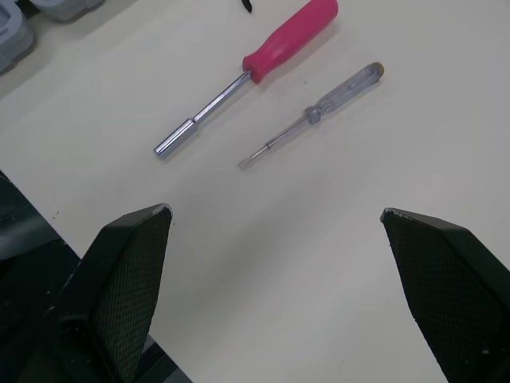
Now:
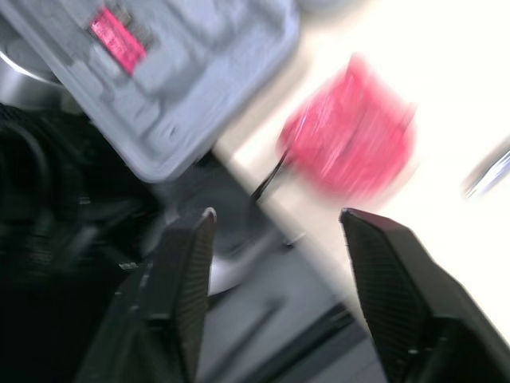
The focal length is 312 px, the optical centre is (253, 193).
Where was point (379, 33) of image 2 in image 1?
[98, 42]
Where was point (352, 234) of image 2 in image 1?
on the gripper
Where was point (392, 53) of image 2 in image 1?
[106, 58]
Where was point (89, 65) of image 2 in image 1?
out of view
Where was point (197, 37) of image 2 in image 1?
out of view
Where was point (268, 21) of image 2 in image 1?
out of view
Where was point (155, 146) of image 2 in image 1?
out of view
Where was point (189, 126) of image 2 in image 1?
out of view
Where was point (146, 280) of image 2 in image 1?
on the gripper
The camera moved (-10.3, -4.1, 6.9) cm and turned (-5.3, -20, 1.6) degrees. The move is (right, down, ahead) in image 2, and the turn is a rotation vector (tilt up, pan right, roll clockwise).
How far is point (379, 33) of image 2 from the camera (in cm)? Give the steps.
In image 1: (98, 42)
Lens distortion: small
Corrected for the turn = (98, 42) rotated by (5.3, 20, -1.6) degrees = (210, 25)
Parallax in x = 210 - 379 = -169 px
Pixels from centre = 210 - 253 = -43 px
Depth = (focal length * move right - pixels from centre * move ahead) / parallax = (312 * (-10.3) - (-43) * 6.9) / (-169) = (-3213.6 - (-296.7)) / (-169) = -2916.9 / (-169) = 17.3 cm
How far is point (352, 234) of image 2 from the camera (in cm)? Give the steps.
In image 1: it moves with the camera, so can't triangulate
Depth by eye: about 9.5 cm
